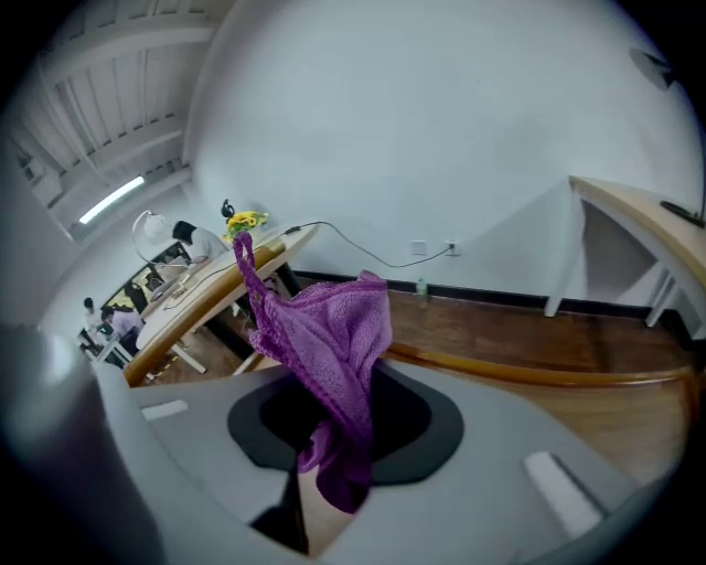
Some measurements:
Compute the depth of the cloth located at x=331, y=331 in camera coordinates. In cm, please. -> 8.9 cm
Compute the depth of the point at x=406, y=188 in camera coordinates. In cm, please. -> 76.4 cm
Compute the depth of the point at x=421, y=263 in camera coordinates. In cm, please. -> 98.4 cm
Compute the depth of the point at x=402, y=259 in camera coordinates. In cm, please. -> 105.7 cm
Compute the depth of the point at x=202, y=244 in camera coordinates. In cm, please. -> 124.7 cm
